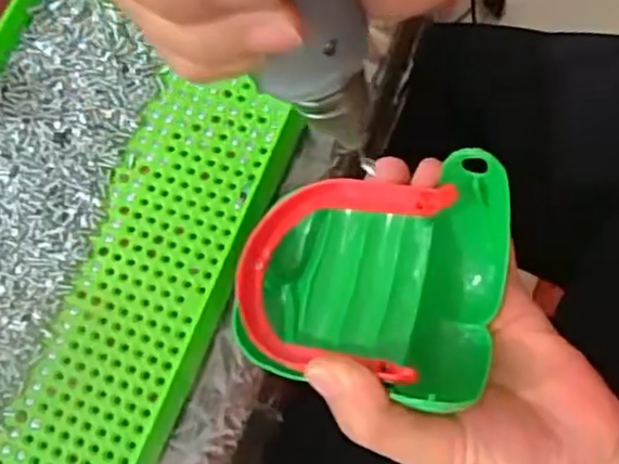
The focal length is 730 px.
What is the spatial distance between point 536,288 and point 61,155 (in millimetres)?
359

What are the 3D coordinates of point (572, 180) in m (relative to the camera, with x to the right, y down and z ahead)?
(0.186, -0.036, 0.506)

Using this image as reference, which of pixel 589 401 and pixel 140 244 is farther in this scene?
pixel 140 244

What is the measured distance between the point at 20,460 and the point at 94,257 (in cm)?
8.9

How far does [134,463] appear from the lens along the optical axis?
30.0cm

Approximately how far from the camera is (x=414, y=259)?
0.28 meters

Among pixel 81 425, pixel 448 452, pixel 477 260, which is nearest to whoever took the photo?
pixel 448 452

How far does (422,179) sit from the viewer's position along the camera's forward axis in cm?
26.7

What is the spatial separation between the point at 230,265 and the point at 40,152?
0.10m

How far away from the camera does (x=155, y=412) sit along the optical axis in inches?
12.09

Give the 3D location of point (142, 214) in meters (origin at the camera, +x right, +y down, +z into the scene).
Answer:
(-0.076, -0.008, 0.334)

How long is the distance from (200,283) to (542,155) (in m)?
0.29

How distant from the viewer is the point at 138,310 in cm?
32.0

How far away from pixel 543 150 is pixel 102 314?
12.88 inches

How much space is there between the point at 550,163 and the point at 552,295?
0.10 m

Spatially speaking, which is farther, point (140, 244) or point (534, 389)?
point (140, 244)

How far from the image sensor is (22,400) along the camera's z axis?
0.31m

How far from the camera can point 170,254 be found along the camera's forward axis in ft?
1.07

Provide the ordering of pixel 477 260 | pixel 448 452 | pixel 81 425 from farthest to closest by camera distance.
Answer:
pixel 81 425
pixel 477 260
pixel 448 452

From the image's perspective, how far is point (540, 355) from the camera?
10.83 inches

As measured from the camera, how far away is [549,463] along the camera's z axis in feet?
0.84

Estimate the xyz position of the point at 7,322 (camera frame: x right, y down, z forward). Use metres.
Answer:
(-0.129, 0.039, 0.316)

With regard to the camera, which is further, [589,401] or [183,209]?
[183,209]
